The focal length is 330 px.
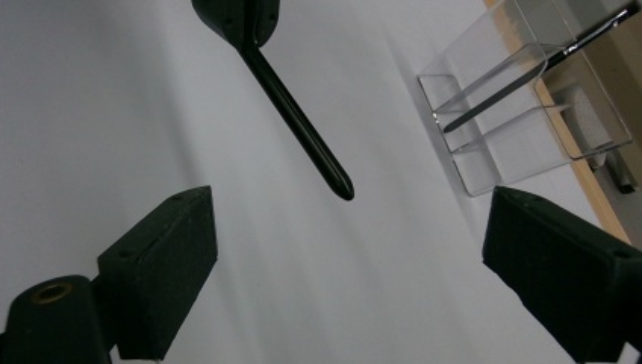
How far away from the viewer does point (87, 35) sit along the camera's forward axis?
192 millimetres

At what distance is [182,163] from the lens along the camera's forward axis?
19.2 cm

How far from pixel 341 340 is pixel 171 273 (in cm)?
15.3

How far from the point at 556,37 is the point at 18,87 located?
36.0 cm

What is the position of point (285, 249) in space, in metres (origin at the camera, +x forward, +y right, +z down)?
(0.201, -0.021, 0.041)

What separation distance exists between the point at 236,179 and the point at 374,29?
20.8 centimetres

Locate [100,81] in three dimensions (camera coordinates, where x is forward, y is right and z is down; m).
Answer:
(0.187, -0.126, -0.057)

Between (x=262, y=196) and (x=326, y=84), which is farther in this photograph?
(x=326, y=84)

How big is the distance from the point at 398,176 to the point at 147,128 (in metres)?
0.180

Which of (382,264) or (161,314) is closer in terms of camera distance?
(161,314)

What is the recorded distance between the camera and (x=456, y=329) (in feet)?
0.774

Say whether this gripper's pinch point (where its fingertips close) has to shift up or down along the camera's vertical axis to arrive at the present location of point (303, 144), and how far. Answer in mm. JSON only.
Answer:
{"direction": "up", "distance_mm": 19}

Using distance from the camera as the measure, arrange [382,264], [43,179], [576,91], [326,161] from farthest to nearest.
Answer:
[576,91]
[382,264]
[43,179]
[326,161]

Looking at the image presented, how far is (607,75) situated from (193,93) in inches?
57.91

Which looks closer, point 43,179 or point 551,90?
point 43,179

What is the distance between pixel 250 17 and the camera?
0.117m

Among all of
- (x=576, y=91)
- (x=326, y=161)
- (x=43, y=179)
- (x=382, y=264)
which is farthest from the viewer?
(x=576, y=91)

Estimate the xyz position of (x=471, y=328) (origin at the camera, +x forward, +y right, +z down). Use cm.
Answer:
(24.2, 11.2, 10.9)

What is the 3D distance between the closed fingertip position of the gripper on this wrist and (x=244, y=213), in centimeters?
10.2

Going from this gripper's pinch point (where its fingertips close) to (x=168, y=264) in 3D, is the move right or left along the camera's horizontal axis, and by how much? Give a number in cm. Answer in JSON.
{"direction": "left", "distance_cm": 4.1}

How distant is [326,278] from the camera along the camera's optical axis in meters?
0.207

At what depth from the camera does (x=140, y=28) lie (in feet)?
0.685

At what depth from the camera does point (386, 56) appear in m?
0.306

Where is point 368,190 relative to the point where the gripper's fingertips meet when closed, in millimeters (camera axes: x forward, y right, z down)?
(132, 27, 0)

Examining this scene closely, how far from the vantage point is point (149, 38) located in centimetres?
20.9

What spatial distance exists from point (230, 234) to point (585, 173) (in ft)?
1.569

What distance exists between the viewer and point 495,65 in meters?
0.247
